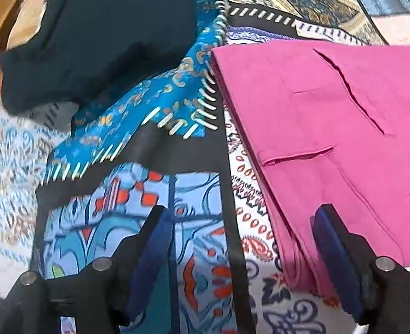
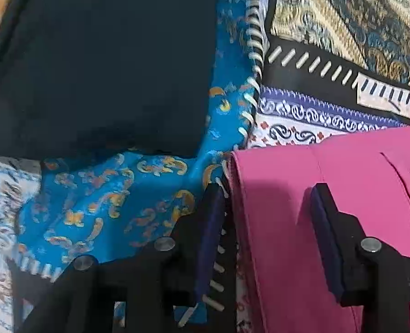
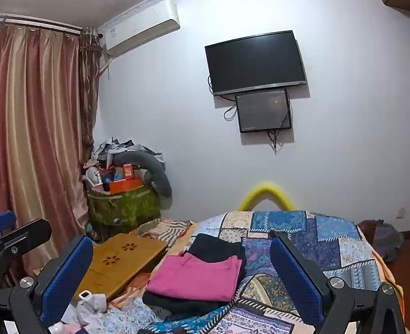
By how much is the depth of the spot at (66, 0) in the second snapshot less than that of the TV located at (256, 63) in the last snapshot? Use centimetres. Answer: 127.2 cm
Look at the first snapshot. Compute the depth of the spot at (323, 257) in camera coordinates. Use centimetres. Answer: 9.7 cm
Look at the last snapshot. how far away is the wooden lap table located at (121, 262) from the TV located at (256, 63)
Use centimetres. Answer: 156.0 cm
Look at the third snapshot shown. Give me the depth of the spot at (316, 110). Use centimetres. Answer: 141.1 cm
